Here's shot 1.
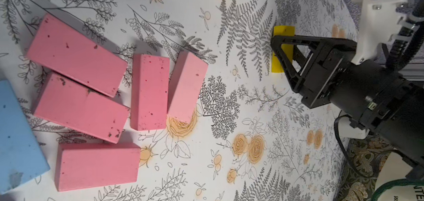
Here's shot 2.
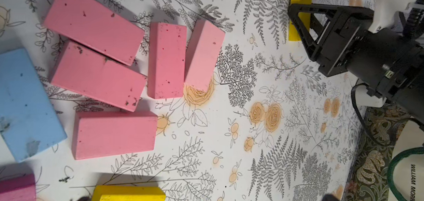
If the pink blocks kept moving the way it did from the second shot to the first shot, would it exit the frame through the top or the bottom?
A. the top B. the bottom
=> B
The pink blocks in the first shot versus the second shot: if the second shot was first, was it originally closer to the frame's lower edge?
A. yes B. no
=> B
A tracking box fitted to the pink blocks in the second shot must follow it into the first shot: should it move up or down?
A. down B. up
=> A
